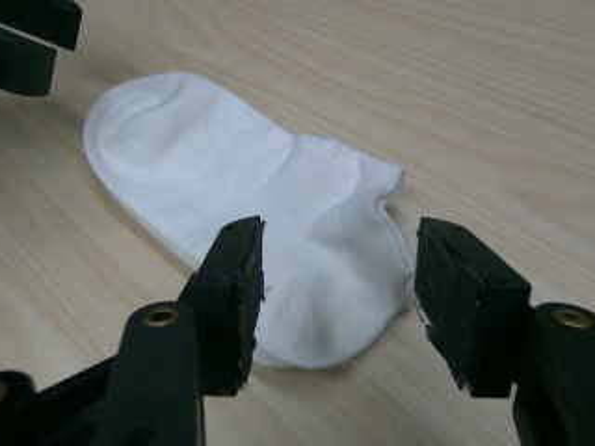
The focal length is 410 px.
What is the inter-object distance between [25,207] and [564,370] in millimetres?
227

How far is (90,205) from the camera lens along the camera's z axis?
19.8 centimetres

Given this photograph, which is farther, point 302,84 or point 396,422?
point 302,84

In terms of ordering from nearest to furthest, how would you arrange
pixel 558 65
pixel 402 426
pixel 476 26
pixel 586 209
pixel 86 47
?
pixel 402 426 → pixel 586 209 → pixel 558 65 → pixel 476 26 → pixel 86 47

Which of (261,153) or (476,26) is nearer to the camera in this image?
(261,153)

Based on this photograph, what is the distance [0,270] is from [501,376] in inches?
7.99

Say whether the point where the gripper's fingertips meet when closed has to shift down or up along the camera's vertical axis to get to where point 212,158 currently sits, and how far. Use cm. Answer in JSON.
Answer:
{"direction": "up", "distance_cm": 3.7}

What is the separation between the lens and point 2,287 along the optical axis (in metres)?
0.177

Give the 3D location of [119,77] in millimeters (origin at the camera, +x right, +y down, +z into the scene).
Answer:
(-110, -90, 250)

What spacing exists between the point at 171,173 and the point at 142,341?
141 mm

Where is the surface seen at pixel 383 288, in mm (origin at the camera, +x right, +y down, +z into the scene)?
(32, 25, 151)

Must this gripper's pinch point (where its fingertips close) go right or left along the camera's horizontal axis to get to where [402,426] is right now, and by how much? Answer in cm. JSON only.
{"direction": "right", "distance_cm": 2.4}

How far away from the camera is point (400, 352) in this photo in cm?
14.7

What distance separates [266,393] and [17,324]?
10.9cm

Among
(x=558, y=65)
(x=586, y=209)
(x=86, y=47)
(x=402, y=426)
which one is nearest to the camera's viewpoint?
(x=402, y=426)

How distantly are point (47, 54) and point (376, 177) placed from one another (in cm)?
15.3

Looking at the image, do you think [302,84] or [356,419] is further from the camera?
[302,84]

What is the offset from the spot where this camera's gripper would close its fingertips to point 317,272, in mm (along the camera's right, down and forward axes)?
(-3, 13, 45)

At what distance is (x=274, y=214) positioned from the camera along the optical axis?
0.174 m

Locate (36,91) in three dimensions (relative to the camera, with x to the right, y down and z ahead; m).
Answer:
(-0.118, -0.059, 0.184)

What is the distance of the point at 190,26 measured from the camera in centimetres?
27.2

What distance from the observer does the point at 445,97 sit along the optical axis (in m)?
0.214

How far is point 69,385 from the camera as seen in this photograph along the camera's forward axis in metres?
0.064

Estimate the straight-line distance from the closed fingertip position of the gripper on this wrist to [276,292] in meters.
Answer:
0.049

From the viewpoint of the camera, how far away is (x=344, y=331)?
0.148 metres

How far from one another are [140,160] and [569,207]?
7.74 inches

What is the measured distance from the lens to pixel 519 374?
0.212 ft
